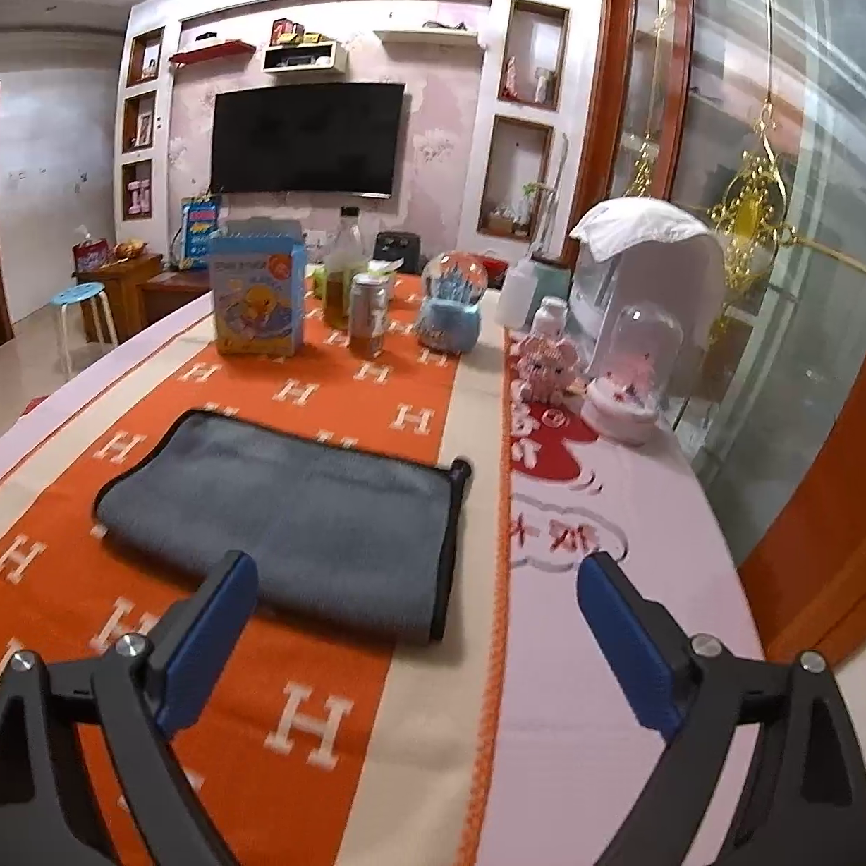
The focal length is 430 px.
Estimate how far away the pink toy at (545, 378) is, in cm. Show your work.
True size ≈ 9.0 cm
Opposite edges: (543, 403), (550, 338)
Size in pixels = √((550 − 543)² + (403 − 338)²) = 65 px
Depth = focal length × true size ÷ size in pixels = 430 × 9.0 ÷ 65 = 59.5 cm
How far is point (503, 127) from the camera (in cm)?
172.9
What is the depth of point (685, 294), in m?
0.514
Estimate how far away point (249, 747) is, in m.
0.194
